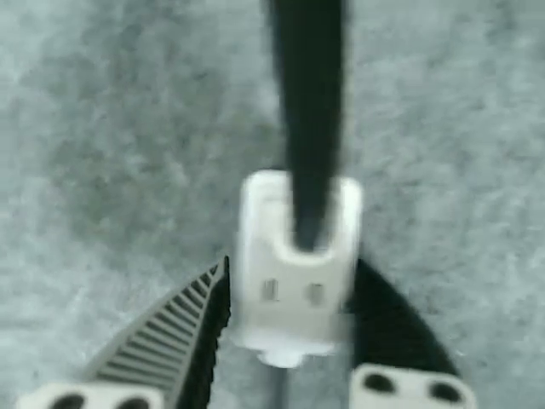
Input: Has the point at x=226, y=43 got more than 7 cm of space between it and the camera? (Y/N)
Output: Y
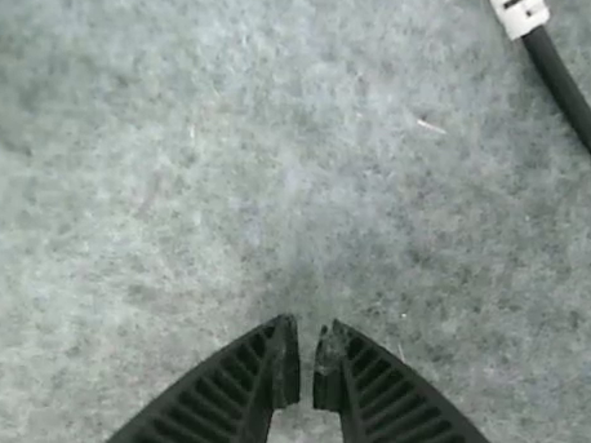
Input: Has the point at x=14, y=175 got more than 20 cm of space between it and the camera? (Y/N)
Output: N
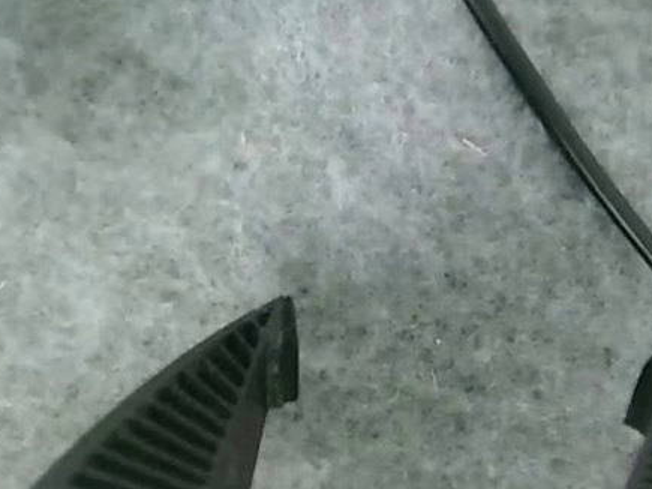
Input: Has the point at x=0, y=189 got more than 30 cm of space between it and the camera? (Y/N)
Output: N
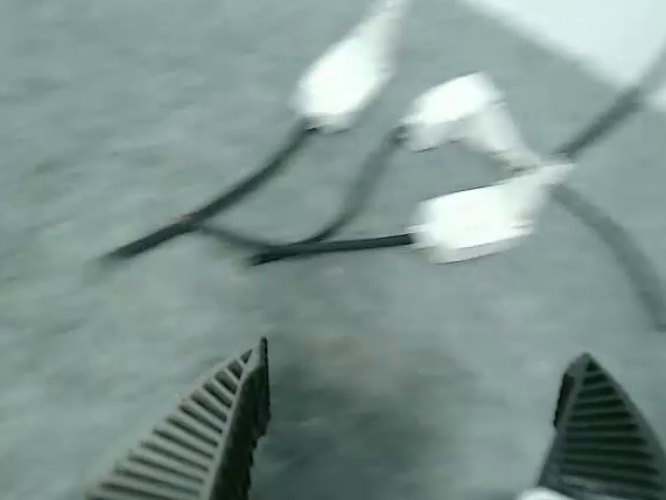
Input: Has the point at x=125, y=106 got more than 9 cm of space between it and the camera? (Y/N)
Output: Y
